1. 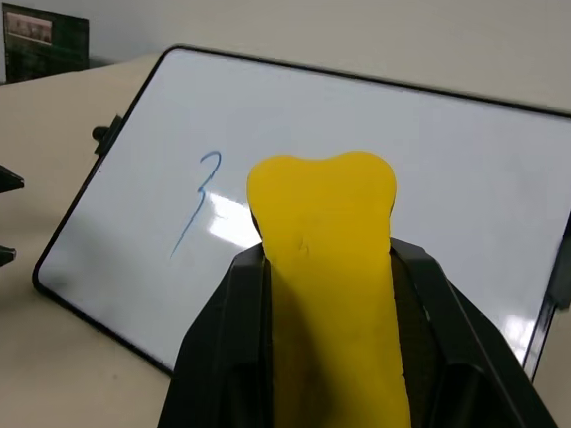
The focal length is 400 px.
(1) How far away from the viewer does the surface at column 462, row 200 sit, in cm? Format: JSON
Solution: {"result_cm": 20.2}
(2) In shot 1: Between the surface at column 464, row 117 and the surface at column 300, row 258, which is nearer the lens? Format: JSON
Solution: {"result": "surface at column 300, row 258"}
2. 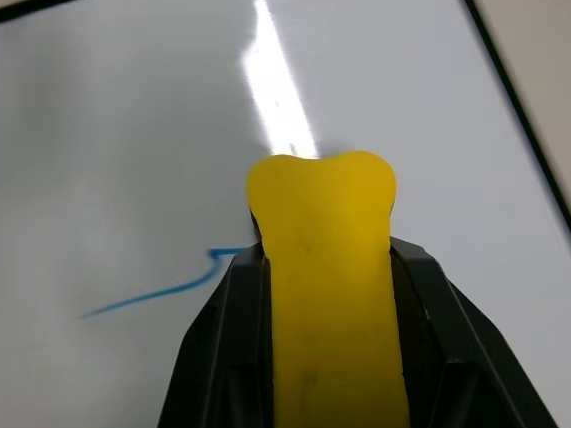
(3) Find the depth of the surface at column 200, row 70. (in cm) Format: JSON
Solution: {"result_cm": 12.5}
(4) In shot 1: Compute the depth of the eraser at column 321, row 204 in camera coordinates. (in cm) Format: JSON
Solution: {"result_cm": 9.6}
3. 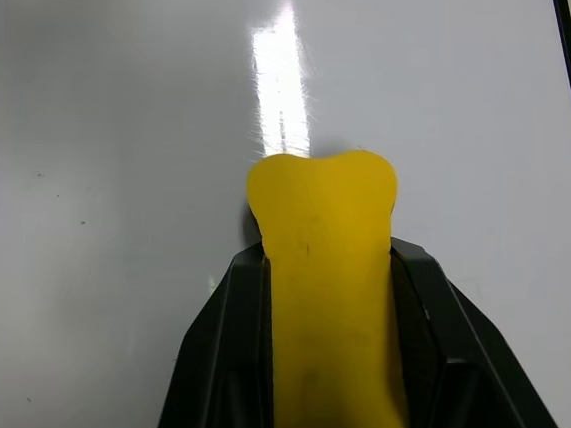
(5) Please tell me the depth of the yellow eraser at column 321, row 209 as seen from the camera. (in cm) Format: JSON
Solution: {"result_cm": 8.8}
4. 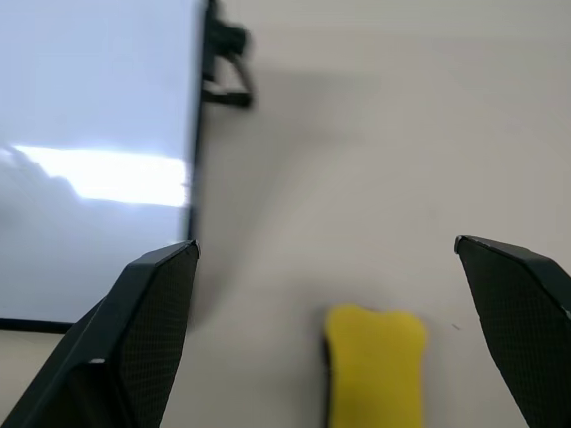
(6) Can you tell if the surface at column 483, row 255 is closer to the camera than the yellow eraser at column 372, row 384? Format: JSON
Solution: {"result": true}
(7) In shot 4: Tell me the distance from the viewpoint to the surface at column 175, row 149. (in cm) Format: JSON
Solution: {"result_cm": 16.4}
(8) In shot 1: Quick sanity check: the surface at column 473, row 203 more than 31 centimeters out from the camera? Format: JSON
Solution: {"result": false}
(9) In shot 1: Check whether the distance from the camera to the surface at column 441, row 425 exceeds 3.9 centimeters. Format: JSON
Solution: {"result": true}
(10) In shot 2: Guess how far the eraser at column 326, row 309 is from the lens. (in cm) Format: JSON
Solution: {"result_cm": 7.9}
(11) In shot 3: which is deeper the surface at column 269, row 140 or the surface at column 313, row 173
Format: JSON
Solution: {"result": "surface at column 269, row 140"}
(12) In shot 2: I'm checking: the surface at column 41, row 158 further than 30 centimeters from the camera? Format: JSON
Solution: {"result": false}
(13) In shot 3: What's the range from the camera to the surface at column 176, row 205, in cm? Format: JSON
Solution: {"result_cm": 10.5}
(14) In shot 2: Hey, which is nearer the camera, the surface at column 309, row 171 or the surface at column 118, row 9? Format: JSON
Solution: {"result": "surface at column 309, row 171"}
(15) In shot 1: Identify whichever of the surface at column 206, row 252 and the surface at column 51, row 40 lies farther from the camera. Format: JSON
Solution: {"result": "surface at column 51, row 40"}
